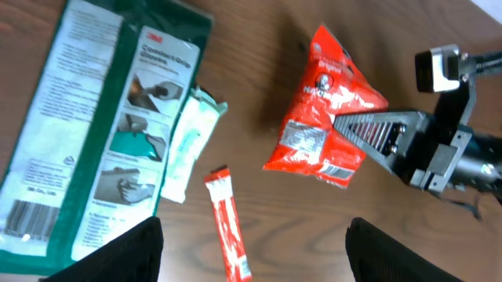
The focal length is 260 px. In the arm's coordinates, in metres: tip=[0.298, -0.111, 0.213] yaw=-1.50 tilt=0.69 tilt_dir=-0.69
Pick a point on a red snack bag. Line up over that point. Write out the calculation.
Red snack bag: pixel (218, 183)
Spot straight below the gripper: (160, 176)
Offset right in the picture ≈ 0.074 m
Offset up in the picture ≈ -0.015 m
Picture right, in the arm's axes = (cos(yaw), sin(yaw)) = (cos(-1.50), sin(-1.50)) = (0.071, -0.997)
Picture up, in the arm's axes = (-sin(yaw), cos(yaw)) = (0.997, 0.071)
Move = offset right × picture right + offset up × picture up = 0.074 × (0.071, -0.997) + (-0.015) × (0.997, 0.071) = (-0.010, -0.075) m
New position = tip + move = (0.298, -0.111) + (-0.010, -0.075) = (0.288, -0.186) m
Length of the move = √((-0.010)² + (-0.075)²) = 0.076 m
Lined up to begin with (within 0.02 m)? 0.076 ≥ 0.02, so no
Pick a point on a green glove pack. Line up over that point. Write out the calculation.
Green glove pack: pixel (82, 184)
Spot straight below the gripper: (160, 176)
Offset right in the picture ≈ -0.069 m
Offset up in the picture ≈ -0.005 m
Picture right, in the arm's axes = (cos(yaw), sin(yaw)) = (cos(-1.50), sin(-1.50)) = (0.071, -0.997)
Picture up, in the arm's axes = (-sin(yaw), cos(yaw)) = (0.997, 0.071)
Move = offset right × picture right + offset up × picture up = -0.069 × (0.071, -0.997) + (-0.005) × (0.997, 0.071) = (-0.010, 0.068) m
New position = tip + move = (0.298, -0.111) + (-0.010, 0.068) = (0.288, -0.043) m
Length of the move = √((-0.010)² + 0.068²) = 0.069 m
Lined up to begin with (within 0.02 m)? 0.069 ≥ 0.02, so no
